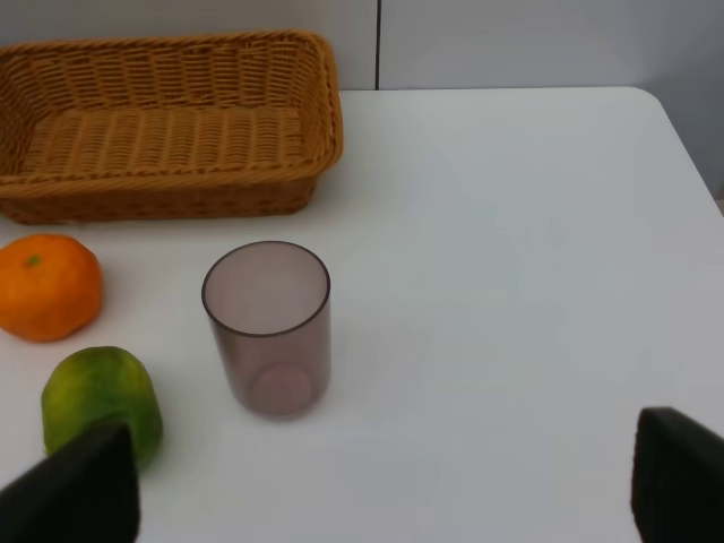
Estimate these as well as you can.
If the translucent purple cup were nudged slightly rightward in the image, would it get farther sideways from the green citrus fruit at (x=98, y=385)?

Yes.

To crop this photo so the green citrus fruit at (x=98, y=385) is cut out but the translucent purple cup stays in, which side should be trimmed: left or right?

Left.

